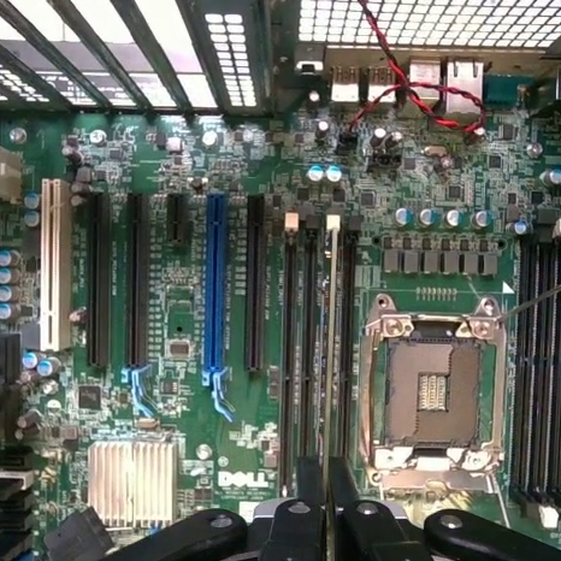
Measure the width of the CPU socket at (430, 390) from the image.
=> Approximately 7.7 centimeters.
